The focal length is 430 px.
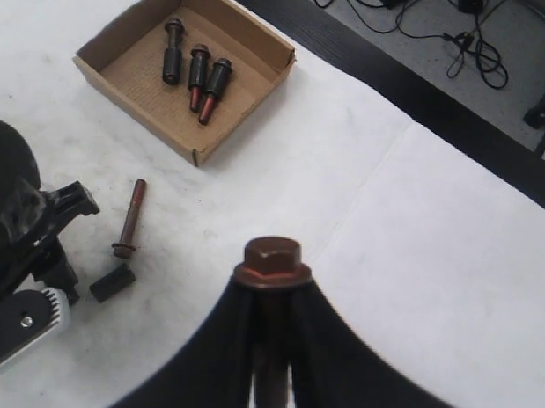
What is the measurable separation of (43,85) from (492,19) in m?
1.542

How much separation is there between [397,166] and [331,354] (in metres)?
0.392

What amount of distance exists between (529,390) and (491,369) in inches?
1.47

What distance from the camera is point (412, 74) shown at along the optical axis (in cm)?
48.3

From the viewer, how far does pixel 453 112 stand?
0.475 meters

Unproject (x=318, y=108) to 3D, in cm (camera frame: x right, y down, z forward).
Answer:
(4.9, -10.2, 45.6)

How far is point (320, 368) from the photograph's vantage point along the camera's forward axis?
74 millimetres

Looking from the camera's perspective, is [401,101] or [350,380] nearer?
[350,380]

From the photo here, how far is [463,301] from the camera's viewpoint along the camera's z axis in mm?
411

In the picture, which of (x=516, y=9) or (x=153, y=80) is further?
(x=516, y=9)

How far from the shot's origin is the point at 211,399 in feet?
0.209

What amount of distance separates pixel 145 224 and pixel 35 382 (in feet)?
0.494

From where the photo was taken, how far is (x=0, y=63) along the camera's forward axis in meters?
0.434

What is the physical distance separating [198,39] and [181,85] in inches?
2.41

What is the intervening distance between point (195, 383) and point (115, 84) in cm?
42.7

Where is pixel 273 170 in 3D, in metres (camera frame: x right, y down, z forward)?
(0.001, -0.034, 0.431)

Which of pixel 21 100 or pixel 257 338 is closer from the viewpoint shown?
pixel 257 338

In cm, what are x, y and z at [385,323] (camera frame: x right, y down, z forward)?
(10.2, 10.8, 39.7)

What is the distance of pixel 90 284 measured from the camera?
380 millimetres

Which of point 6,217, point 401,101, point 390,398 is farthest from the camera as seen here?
point 401,101

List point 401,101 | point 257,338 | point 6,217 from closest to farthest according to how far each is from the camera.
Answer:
point 257,338, point 6,217, point 401,101

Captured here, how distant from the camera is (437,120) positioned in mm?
469

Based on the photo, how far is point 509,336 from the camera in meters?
0.405
